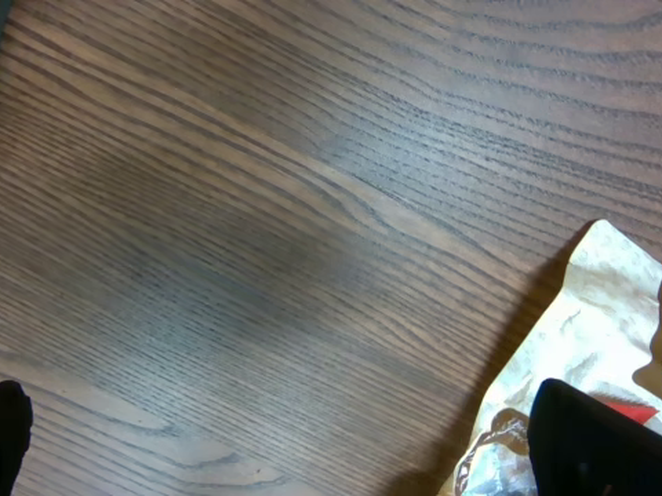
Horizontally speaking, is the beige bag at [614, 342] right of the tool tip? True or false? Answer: true
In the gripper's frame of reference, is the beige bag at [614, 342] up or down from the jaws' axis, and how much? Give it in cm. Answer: 4.8 cm down
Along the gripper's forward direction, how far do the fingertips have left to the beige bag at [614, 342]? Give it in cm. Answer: 8.3 cm
